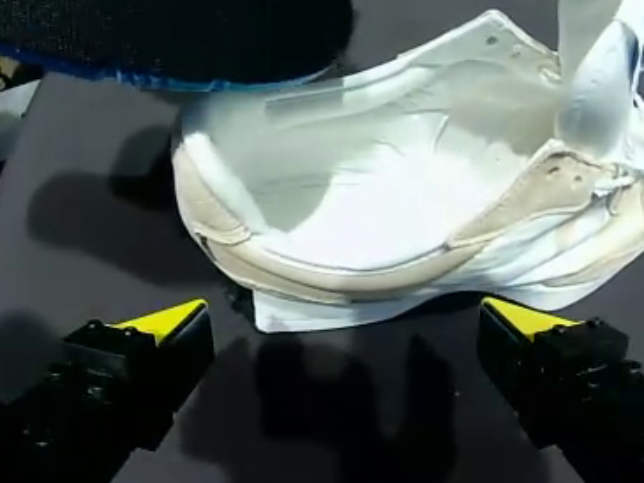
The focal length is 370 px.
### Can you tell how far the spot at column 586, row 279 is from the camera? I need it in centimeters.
15.5 cm

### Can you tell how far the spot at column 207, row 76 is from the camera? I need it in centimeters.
7.4 cm

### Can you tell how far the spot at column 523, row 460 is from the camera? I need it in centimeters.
15.6 cm

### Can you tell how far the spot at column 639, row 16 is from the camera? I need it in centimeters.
5.3 cm

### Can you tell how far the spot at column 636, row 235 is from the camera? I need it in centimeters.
14.5 cm

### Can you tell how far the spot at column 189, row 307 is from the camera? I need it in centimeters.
10.7 cm

